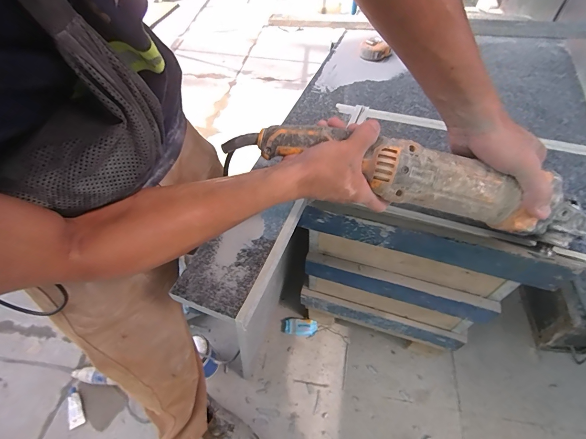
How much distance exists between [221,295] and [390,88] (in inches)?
19.79

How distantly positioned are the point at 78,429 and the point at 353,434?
78.7 centimetres

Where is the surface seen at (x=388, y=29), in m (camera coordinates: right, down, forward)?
(0.094, -0.187, 0.306)

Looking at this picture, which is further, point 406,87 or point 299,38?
point 299,38

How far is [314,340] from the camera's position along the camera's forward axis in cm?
104.6

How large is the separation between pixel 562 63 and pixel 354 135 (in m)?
0.626

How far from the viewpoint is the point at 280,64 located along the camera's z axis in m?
2.139

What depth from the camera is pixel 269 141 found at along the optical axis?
1.132ft

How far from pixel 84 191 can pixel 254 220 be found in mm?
201

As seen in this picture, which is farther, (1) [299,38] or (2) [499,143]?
(1) [299,38]

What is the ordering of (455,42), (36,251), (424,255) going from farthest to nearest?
(424,255)
(455,42)
(36,251)

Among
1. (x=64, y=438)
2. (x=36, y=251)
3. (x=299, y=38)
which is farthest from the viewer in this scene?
(x=299, y=38)

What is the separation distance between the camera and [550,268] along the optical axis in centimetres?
49.8

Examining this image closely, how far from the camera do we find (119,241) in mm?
288

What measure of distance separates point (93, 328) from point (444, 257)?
58.3 centimetres

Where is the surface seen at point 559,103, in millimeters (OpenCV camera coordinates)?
(473, -206, 554)

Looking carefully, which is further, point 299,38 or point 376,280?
point 299,38

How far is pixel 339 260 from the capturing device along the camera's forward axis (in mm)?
727

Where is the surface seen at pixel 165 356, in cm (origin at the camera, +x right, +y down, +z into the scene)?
(-23.1, 25.0, 56.7)

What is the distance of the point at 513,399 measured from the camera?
0.908 m

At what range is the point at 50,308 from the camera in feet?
1.406

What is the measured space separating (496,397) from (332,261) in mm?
686

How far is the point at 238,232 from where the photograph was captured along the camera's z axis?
41.4 centimetres
